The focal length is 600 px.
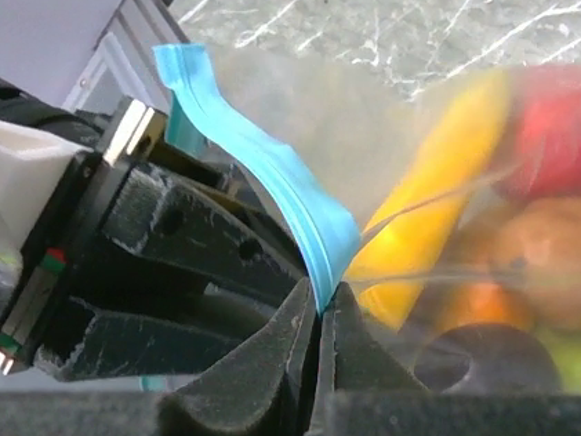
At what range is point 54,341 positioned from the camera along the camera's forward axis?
15.7cm

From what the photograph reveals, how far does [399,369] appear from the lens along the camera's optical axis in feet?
0.289

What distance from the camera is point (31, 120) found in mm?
198

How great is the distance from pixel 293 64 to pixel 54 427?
47.5cm

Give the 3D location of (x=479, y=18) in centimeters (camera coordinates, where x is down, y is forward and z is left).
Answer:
(-13.5, 39.5, -12.9)

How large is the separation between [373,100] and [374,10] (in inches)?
2.92

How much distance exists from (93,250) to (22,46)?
1.949 feet

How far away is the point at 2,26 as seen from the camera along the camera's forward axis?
64.1cm

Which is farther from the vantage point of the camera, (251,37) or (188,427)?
(251,37)

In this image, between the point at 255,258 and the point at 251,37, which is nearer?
the point at 255,258

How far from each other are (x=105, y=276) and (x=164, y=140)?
0.136 ft

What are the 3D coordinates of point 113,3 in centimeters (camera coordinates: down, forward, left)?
(-23.8, 68.3, 19.4)

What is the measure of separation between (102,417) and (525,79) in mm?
378

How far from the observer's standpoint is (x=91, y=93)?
2.292 feet

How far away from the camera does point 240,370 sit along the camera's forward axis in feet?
0.291

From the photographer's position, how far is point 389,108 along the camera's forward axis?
1.411ft

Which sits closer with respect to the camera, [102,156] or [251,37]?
[102,156]

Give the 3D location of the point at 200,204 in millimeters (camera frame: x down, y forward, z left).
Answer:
(-3, 162, 23)

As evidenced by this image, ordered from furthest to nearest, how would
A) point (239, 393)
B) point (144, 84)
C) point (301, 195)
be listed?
point (144, 84) > point (301, 195) > point (239, 393)

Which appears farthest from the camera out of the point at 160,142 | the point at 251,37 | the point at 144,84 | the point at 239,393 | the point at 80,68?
the point at 80,68

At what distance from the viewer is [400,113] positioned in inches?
16.64

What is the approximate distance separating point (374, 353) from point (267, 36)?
47.2 cm

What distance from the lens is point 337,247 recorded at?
0.424ft
